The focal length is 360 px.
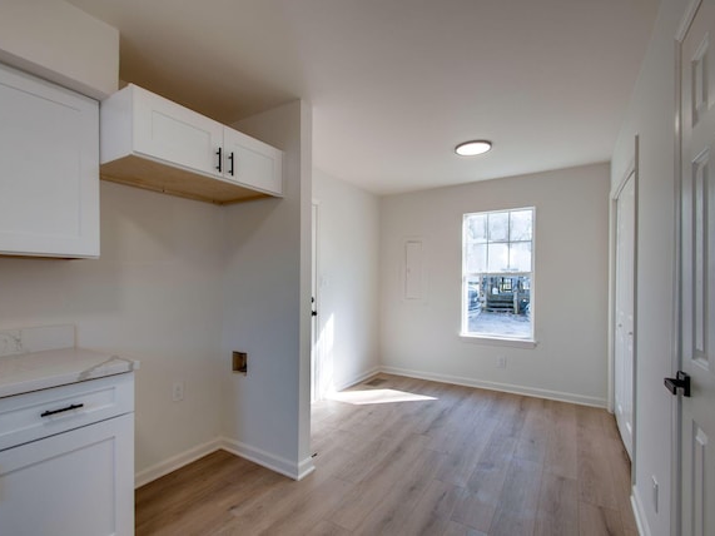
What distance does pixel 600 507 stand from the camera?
2.16 metres

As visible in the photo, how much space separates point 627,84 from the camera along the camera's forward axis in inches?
88.6

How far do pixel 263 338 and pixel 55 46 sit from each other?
1.90 metres

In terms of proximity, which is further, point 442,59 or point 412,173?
point 412,173

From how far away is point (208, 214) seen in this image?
265 centimetres

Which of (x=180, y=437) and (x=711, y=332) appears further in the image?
(x=180, y=437)

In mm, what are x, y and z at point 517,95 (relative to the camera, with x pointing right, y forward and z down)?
(1032, 2374, -1115)

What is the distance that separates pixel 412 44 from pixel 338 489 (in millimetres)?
2594

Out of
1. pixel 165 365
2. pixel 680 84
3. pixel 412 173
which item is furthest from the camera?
pixel 412 173

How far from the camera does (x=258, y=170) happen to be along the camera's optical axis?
2.26 meters

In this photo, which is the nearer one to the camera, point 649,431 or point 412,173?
point 649,431

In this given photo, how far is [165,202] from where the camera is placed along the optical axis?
7.78 feet

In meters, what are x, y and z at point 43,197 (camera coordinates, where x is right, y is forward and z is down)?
(-1.34, 1.48, -0.30)

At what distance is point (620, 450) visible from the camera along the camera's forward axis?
286cm

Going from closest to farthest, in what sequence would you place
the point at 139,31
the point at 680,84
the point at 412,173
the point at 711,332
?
1. the point at 711,332
2. the point at 680,84
3. the point at 139,31
4. the point at 412,173

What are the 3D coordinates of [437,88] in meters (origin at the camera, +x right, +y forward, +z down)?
(0.49, 2.26, -1.12)

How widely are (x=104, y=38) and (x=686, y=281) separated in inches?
102

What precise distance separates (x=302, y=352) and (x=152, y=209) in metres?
1.36

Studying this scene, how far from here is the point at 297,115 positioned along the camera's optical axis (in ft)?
7.92

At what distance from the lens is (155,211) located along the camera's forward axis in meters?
2.31

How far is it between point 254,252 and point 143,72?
4.13 feet

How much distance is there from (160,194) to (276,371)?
1.42 metres

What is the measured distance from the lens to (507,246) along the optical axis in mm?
4356
